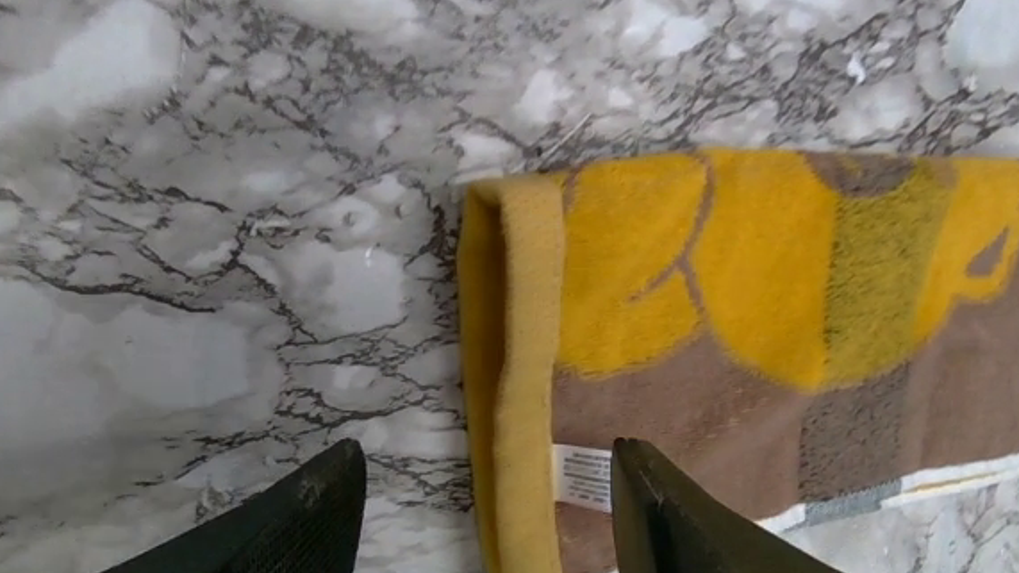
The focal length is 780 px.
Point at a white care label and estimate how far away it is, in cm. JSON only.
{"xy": [582, 465], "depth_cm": 21.3}
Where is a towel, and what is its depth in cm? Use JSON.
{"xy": [846, 322], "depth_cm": 24.7}
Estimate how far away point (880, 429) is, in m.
0.269
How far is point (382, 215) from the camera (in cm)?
19.0
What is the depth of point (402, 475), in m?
0.206
